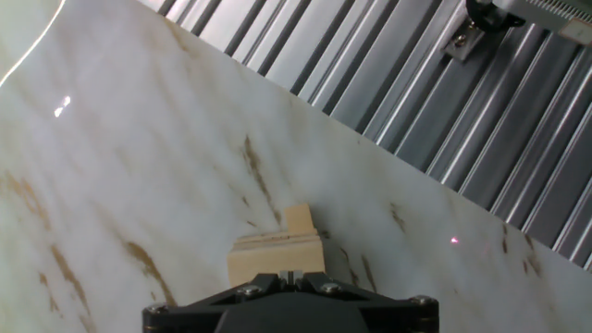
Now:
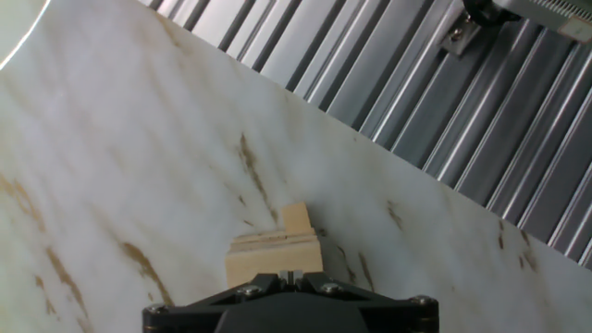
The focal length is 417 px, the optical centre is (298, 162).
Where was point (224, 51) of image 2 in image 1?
[230, 55]
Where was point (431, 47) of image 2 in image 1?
[435, 52]
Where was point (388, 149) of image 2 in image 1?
[392, 152]
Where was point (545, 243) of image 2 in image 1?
[549, 248]
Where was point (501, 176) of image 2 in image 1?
[505, 180]
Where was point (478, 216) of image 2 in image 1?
[482, 220]
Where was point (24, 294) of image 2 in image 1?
[28, 292]
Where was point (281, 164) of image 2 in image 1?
[285, 166]
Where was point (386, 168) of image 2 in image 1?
[389, 172]
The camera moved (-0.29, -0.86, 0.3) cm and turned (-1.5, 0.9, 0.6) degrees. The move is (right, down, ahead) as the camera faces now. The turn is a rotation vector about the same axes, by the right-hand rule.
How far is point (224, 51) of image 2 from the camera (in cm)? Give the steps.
Match in image 1: (230, 55)
Lens distortion: small
Without the rotation = (230, 55) rotated by (1.5, -0.9, -0.6) degrees = (222, 44)
Disparity in y = 44 - 51 = -7 px, too small to triangulate
Depth ≈ 42.6 cm
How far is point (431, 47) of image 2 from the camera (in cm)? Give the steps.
Match in image 1: (435, 52)
Lens distortion: small
Without the rotation = (435, 52) rotated by (1.5, -0.9, -0.6) degrees = (428, 39)
Disparity in y = 39 - 47 = -8 px, too small to triangulate
Depth ≈ 43.9 cm
